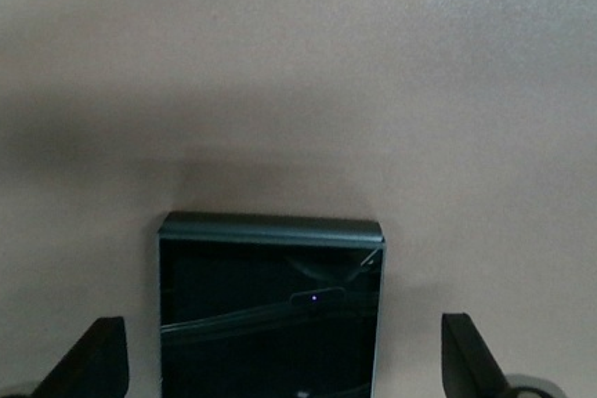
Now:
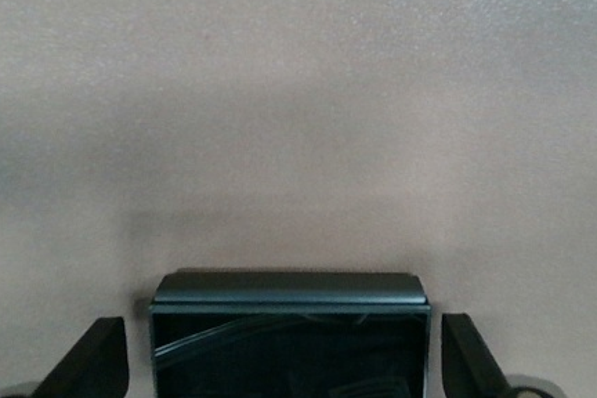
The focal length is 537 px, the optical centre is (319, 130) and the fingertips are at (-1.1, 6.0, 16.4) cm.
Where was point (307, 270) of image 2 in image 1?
[288, 214]
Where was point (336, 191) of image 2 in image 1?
[314, 150]
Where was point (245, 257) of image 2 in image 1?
[236, 200]
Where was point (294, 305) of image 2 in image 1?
[276, 237]
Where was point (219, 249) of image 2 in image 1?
[215, 192]
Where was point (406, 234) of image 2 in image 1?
[370, 189]
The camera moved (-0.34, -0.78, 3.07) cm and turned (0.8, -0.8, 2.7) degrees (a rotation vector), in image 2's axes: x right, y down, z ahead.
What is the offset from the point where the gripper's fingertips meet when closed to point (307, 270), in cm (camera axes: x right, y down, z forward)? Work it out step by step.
In image 1: (288, 214)
Lens distortion: small
Corrected for the turn = (288, 214) rotated by (-0.8, 0.8, -2.7) degrees = (300, 223)
Shift in y = 223 - 270 = -47 px
Pixels from centre = 223 - 130 = 93 px
Depth = (focal length × move down - pixels from centre × move ahead) / shift = (537 × (-0.78) - 93 × 3.07) / (-47) = (-418.86 - 285.51) / (-47) = -704.37 / (-47) = 15.0 cm
Right of the camera = (x - centre x) × depth / focal length = (307 - 319) × 15.0 / 537 = -0.3 cm
Down from the camera = (y - centre y) × depth / focal length = (270 - 130) × 15.0 / 537 = 3.9 cm
From the fingertips = (right, down, depth) - fingertips = (-0.3, 3.9, 15.0) - (-1.1, 6.0, 16.4) = (0.8, -2.1, -1.4) cm
Between the fingers? no
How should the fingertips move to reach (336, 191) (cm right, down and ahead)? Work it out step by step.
In image 1: (314, 150)
Lens distortion: small
Corrected for the turn = (314, 150) rotated by (-0.8, 0.8, -2.7) degrees = (323, 158)
Shift in y = 158 - 191 = -33 px
Pixels from centre = 158 - 130 = 28 px
Depth = (focal length × move down - pixels from centre × move ahead) / shift = (537 × (-0.78) - 28 × 3.07) / (-33) = (-418.86 - 85.96) / (-33) = -504.82 / (-33) = 15.3 cm
Right of the camera = (x - centre x) × depth / focal length = (336 - 319) × 15.3 / 537 = 0.5 cm
Down from the camera = (y - centre y) × depth / focal length = (191 - 130) × 15.3 / 537 = 1.7 cm
From the fingertips = (right, down, depth) - fingertips = (0.5, 1.7, 15.3) - (-1.1, 6.0, 16.4) = (1.6, -4.3, -1.1) cm
Between the fingers? no
